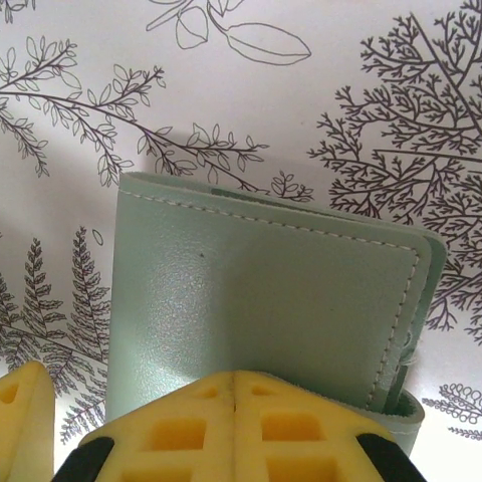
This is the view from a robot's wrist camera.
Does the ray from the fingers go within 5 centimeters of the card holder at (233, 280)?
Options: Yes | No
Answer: Yes
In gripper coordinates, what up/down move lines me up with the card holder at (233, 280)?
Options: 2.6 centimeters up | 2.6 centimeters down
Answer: 2.6 centimeters up
